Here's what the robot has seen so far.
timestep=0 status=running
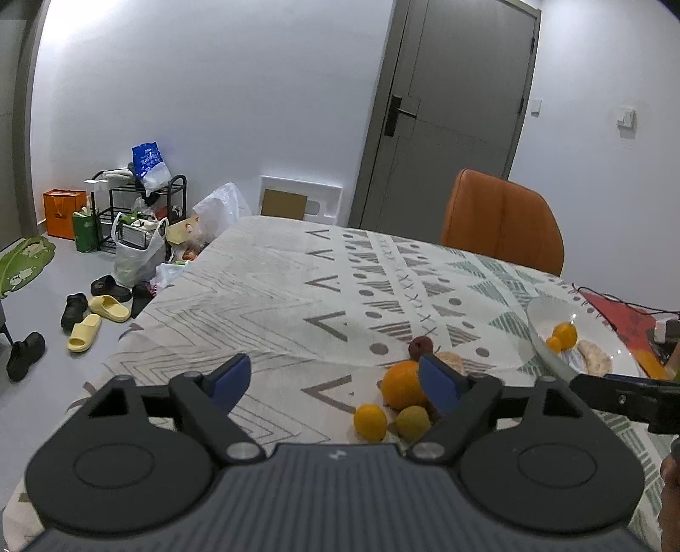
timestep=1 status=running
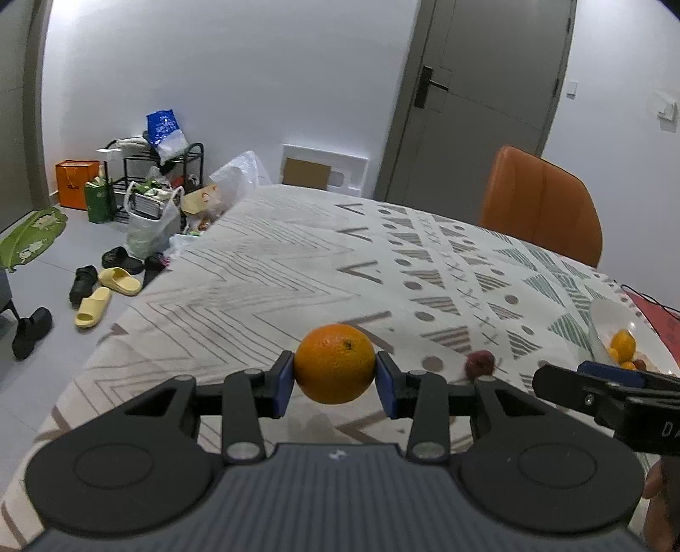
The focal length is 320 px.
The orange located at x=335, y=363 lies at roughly 13.0 cm from the camera.
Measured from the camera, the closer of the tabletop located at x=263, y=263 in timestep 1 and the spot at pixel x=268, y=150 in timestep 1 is the tabletop located at x=263, y=263 in timestep 1.
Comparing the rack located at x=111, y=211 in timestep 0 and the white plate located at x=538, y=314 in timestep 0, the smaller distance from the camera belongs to the white plate.
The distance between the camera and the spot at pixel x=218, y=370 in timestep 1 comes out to 18.5 cm.
